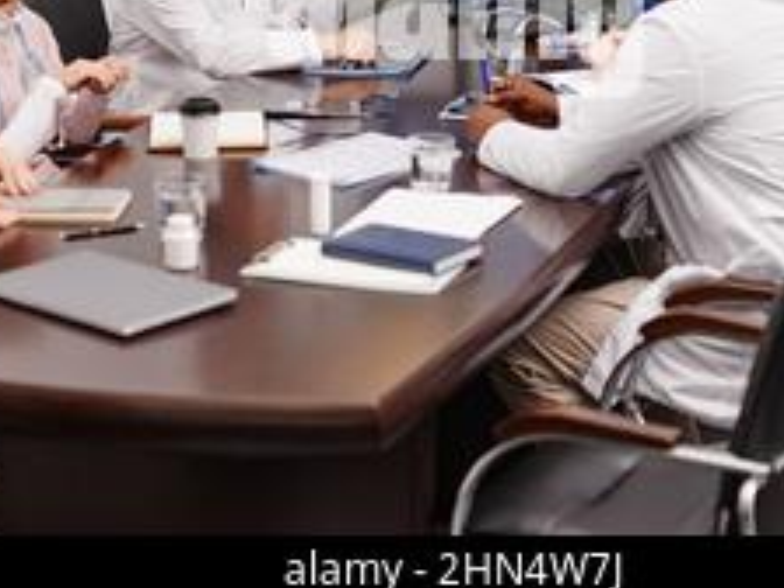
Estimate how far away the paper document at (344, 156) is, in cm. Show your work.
Opposite edges: (263, 170), (412, 142)
Physical span parallel to the image plane ≈ 27.8 cm
Span in pixels = √((412 - 263)² + (170 - 142)²) = 152 px
Focal length ≈ 1980 px
Distance from the camera = focal length · physical span / span in pixels = 1980 · 27.8 / 152 = 362.1 cm
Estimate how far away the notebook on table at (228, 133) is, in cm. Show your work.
Opposite edges: (148, 131), (267, 131)
Physical span parallel to the image plane ≈ 23.3 cm
Span in pixels = 267 - 148 = 119 px
Distance from the camera = focal length · physical span / span in pixels = 1980 · 23.3 / 119 = 387.7 cm
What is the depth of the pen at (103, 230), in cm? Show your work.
Opposite edges: (62, 235), (143, 227)
Physical span parallel to the image plane ≈ 13.1 cm
Span in pixels = √((143 - 62)² + (235 - 227)²) = 81 px
Distance from the camera = focal length · physical span / span in pixels = 1980 · 13.1 / 81 = 320.2 cm
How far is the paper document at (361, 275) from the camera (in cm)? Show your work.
Opposite edges: (255, 255), (456, 277)
Physical span parallel to the image plane ≈ 30.3 cm
Span in pixels = √((456 - 255)² + (277 - 255)²) = 202 px
Distance from the camera = focal length · physical span / span in pixels = 1980 · 30.3 / 202 = 297.0 cm
